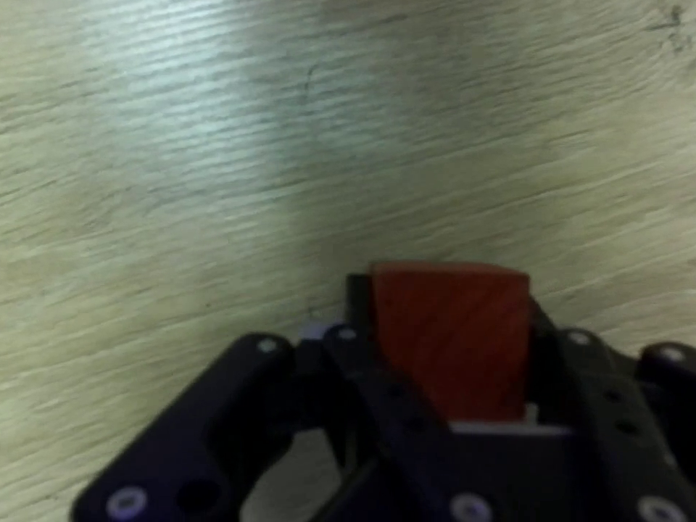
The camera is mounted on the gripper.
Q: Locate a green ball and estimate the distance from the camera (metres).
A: No green ball in view, so I can't say.
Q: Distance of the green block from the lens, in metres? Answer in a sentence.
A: The camera can't see the green block from here.
Q: What's the depth to the surface at (52, 198), in metres? Answer in a sentence.
A: It's roughly 0.159 m from the lens.
Q: Where in the image can you see an orange block?
A: (456, 333)
Q: how far away is the surface at (586, 48) from the camera in this shot
I need it in metres. Tell me briefly.
A: About 0.182 m.
